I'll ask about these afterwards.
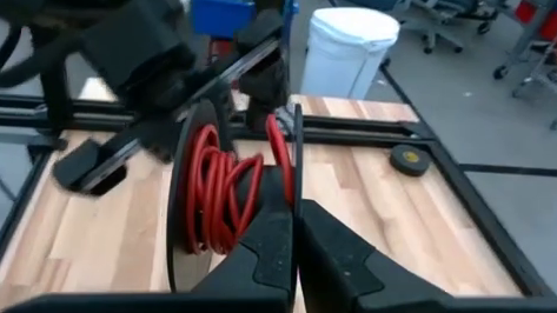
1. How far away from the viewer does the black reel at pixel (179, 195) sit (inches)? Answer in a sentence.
By my estimate, the black reel at pixel (179, 195) is 4.5 inches from the camera.
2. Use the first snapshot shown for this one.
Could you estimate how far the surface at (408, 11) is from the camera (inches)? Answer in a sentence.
The surface at (408, 11) is at a depth of 145.8 inches.
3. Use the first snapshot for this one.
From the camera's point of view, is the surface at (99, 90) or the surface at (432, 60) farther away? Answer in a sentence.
Comparing the surface at (99, 90) and the surface at (432, 60), the more distant object is the surface at (432, 60).
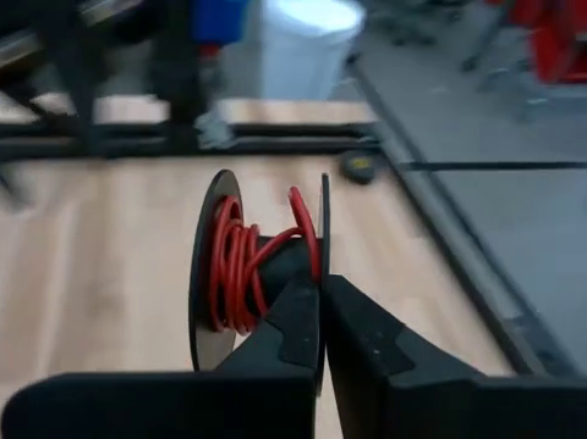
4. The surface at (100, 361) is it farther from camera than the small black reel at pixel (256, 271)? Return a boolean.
True
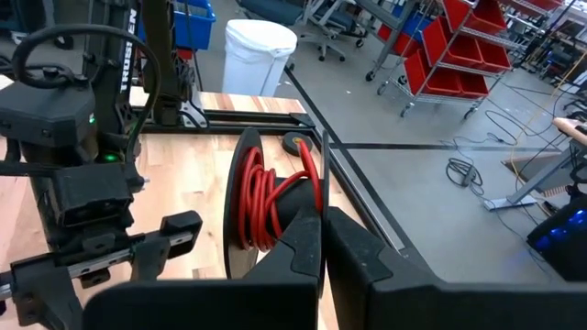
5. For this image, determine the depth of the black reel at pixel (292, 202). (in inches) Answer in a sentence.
In camera coordinates, the black reel at pixel (292, 202) has a depth of 4.8 inches.
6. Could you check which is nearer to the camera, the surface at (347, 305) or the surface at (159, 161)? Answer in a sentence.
Between the surface at (347, 305) and the surface at (159, 161), the one that comes first in depth is the surface at (347, 305).
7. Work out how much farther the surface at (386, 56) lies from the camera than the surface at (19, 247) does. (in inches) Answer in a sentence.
The surface at (386, 56) is more remote from the camera than the surface at (19, 247) by 117.7 inches.
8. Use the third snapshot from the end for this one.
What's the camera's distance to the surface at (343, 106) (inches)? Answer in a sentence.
Along the camera's viewing axis, the surface at (343, 106) is 35.8 inches out.
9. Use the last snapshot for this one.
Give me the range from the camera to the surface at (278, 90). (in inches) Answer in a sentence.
Looking through the camera, the surface at (278, 90) is about 103.7 inches away.
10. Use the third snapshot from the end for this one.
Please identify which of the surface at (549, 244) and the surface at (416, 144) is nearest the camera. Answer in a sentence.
Between the surface at (549, 244) and the surface at (416, 144), the one more in the foreground is the surface at (416, 144).
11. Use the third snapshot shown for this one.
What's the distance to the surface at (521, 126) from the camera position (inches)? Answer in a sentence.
The surface at (521, 126) is at a depth of 153.9 inches.
